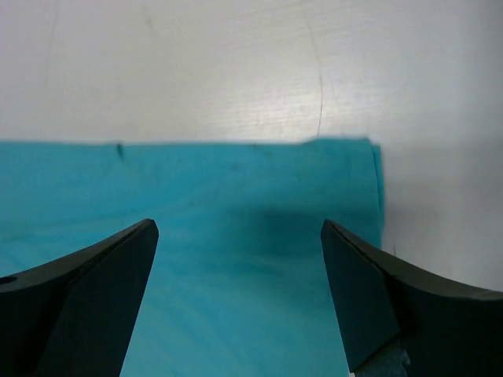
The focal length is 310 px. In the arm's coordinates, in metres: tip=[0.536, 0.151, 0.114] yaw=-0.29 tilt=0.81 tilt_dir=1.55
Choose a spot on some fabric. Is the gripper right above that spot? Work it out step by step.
Fabric: at (238, 304)
Going straight down, the gripper lands at: (277, 201)
Error right in the image ≈ -0.032 m
Error up in the image ≈ -0.089 m
Image right, in the arm's axes = (cos(yaw), sin(yaw)) = (cos(-0.29), sin(-0.29)) = (0.958, -0.286)
Image up, in the arm's axes = (-sin(yaw), cos(yaw)) = (0.286, 0.958)
Move = error right · image right + error up · image up = -0.032 · (0.958, -0.286) + (-0.089) · (0.286, 0.958) = (-0.056, -0.076) m
Goal = tip + move = (0.536, 0.151) + (-0.056, -0.076) = (0.480, 0.075) m
Length of the move = √((-0.056)² + (-0.076)²) = 0.094 m
Lined up (within 0.02 m)? 0.094 ≥ 0.02, so no
